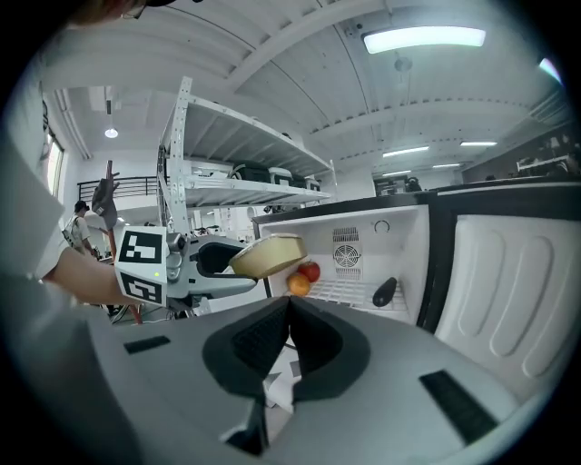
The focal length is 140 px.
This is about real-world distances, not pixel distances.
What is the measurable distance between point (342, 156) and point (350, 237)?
177.06 inches

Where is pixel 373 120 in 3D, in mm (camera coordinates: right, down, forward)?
(1540, -2024, 1880)

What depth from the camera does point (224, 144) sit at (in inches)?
34.91

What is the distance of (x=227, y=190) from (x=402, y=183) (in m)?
5.715

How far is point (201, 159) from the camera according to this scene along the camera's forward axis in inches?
38.59

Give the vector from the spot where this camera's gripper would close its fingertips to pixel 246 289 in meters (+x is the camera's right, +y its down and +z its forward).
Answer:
(-0.057, 0.034, 0.082)

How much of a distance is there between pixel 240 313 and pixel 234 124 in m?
0.969

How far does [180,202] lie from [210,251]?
354mm

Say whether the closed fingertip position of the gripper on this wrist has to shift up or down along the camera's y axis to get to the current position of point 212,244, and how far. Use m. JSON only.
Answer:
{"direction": "up", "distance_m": 0.028}

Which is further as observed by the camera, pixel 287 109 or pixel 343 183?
pixel 343 183

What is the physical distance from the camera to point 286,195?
1143 mm

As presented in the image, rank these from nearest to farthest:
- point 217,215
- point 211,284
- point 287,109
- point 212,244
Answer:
point 211,284 → point 212,244 → point 287,109 → point 217,215

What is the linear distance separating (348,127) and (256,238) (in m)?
2.980

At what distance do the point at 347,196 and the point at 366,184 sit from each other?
0.826m

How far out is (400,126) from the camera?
2058mm

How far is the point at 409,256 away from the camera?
260 mm

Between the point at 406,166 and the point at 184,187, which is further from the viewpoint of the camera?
the point at 406,166

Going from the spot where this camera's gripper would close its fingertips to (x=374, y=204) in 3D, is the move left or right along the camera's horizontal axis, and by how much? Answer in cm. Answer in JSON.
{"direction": "right", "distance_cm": 16.0}

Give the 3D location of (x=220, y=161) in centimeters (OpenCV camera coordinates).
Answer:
(-65.3, -64.9, 112.6)

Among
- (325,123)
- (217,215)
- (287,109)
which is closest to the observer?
(287,109)

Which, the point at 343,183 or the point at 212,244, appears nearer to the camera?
the point at 212,244

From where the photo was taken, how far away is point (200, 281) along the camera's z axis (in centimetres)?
16.0

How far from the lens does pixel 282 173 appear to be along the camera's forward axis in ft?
3.963

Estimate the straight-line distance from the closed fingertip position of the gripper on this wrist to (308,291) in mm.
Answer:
326

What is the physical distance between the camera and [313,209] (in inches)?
11.42

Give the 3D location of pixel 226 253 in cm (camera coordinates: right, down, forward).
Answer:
(-11.4, 4.3, 23.3)

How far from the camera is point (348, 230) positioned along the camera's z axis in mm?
448
